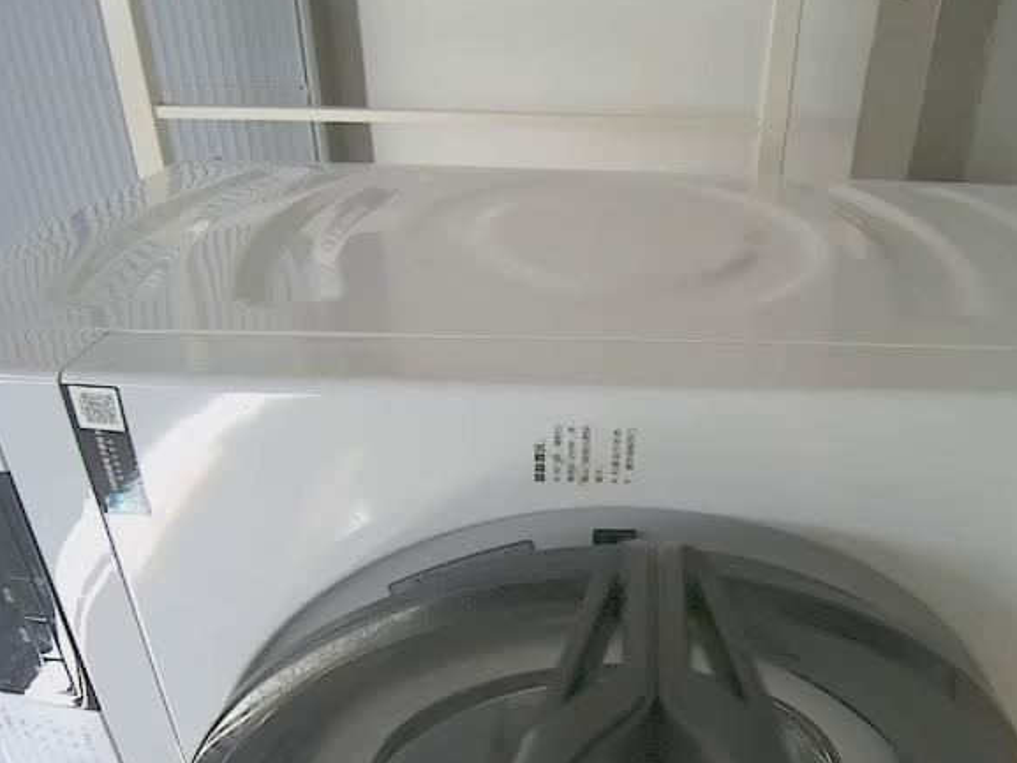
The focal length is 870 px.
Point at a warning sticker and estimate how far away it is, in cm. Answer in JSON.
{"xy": [587, 451], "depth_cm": 38.5}
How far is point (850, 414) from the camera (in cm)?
37.9
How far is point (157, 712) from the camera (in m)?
0.460
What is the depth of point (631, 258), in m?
0.481
